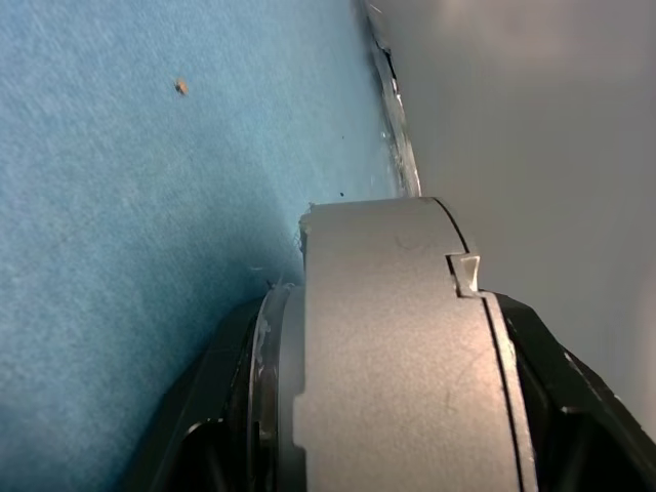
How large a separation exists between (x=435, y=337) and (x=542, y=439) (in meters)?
0.02

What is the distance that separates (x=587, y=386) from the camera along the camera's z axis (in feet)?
0.21

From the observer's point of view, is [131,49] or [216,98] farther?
[216,98]

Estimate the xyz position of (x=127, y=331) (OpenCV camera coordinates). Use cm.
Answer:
(-3.5, 1.4, 7.0)

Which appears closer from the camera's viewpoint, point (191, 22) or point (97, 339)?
point (97, 339)

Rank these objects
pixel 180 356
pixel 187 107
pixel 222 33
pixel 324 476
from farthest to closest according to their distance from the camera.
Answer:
1. pixel 222 33
2. pixel 187 107
3. pixel 180 356
4. pixel 324 476

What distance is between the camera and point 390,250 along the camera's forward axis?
0.07 meters

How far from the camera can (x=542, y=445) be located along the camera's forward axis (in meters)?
0.06

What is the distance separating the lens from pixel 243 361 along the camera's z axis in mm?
73

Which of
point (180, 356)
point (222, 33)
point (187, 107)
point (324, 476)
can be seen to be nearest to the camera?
point (324, 476)

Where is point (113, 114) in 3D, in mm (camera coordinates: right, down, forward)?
(-42, -26, 79)

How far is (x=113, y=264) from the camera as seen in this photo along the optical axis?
71mm

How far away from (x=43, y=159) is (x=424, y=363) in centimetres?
6.9

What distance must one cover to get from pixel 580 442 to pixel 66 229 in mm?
88

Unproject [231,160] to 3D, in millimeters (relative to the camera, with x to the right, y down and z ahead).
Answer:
(-28, -25, 116)

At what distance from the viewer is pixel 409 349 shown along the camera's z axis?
6.3 cm

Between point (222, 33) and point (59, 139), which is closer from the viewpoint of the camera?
point (59, 139)

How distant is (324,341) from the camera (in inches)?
2.52

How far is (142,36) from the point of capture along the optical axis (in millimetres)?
91

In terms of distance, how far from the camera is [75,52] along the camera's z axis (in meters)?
0.07

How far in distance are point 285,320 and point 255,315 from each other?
0.01 meters
